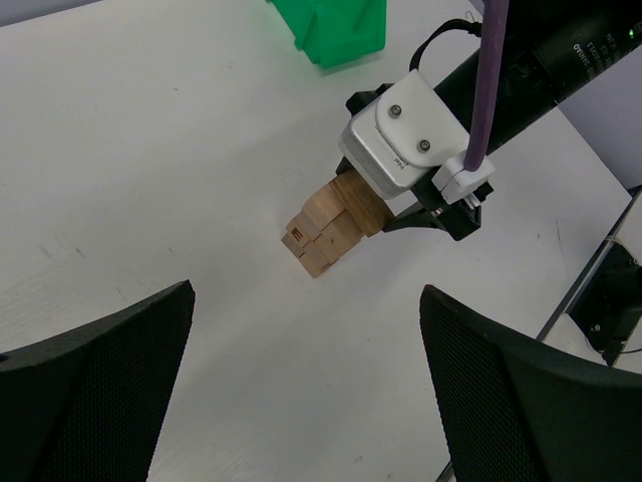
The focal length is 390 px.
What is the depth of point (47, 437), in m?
0.072
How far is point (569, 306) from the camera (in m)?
0.586
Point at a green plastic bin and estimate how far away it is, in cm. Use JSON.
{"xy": [319, 27], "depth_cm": 50.9}
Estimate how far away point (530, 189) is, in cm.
64.2
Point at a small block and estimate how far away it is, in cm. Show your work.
Pixel: (324, 206)
Edge pixels: (313, 195), (333, 218)
Size in pixels = √((333 - 313)² + (218 - 195)²) = 30 px
Actual size ≈ 2.8 cm
Distance = focal length · actual size / size in pixels = 390 · 2.8 / 30 = 36.4 cm
